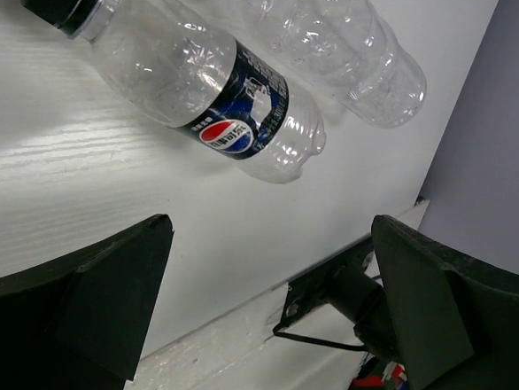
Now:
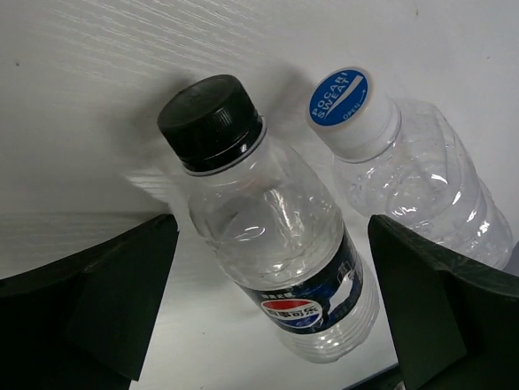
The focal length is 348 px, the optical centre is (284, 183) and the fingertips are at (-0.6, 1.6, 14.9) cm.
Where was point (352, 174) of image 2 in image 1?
[255, 7]
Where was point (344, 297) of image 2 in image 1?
[267, 111]
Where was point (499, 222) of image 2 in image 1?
[404, 56]
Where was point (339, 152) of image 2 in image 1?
out of view
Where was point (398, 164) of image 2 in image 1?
out of view
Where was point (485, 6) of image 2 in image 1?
out of view
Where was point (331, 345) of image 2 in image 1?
[283, 162]
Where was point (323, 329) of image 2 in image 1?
[263, 146]
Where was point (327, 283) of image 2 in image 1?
[238, 99]
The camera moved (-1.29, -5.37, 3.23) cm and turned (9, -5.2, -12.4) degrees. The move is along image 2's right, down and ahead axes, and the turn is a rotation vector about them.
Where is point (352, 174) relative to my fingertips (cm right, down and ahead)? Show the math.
Match in image 1: (255, 7)
Lens distortion: small
Corrected for the turn = (255, 7) rotated by (-9, 5.2, 12.4) degrees = (318, 72)
Shift in y = 72 - 174 = -102 px
Pixels from centre = 72 - 183 = -111 px
Depth = (focal length × move down - pixels from centre × move ahead) / shift = (348 × (-5.37) - (-111) × 3.23) / (-102) = (-1868.76 - (-358.53)) / (-102) = -1510.23 / (-102) = 14.8 cm
Right of the camera = (x - centre x) × depth / focal length = (352 - 284) × 14.8 / 348 = 2.9 cm
Down from the camera = (y - centre y) × depth / focal length = (174 - 183) × 14.8 / 348 = -0.4 cm
From the fingertips = (right, down, depth) - fingertips = (2.9, -0.4, 14.8) - (-0.6, 1.6, 14.9) = (3.5, -2.0, -0.1) cm
Between the fingers? maybe
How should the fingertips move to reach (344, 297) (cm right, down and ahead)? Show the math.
Match in image 1: (267, 111)
Lens distortion: small
Corrected for the turn = (267, 111) rotated by (-9, 5.2, 12.4) degrees = (308, 168)
Shift in y = 168 - 297 = -129 px
Pixels from centre = 168 - 183 = -15 px
Depth = (focal length × move down - pixels from centre × move ahead) / shift = (348 × (-5.37) - (-15) × 3.23) / (-129) = (-1868.76 - (-48.45)) / (-129) = -1820.31 / (-129) = 14.1 cm
Right of the camera = (x - centre x) × depth / focal length = (344 - 284) × 14.1 / 348 = 2.4 cm
Down from the camera = (y - centre y) × depth / focal length = (297 - 183) × 14.1 / 348 = 4.6 cm
From the fingertips = (right, down, depth) - fingertips = (2.4, 4.6, 14.1) - (-0.6, 1.6, 14.9) = (3.0, 3.0, -0.8) cm
Between the fingers? maybe
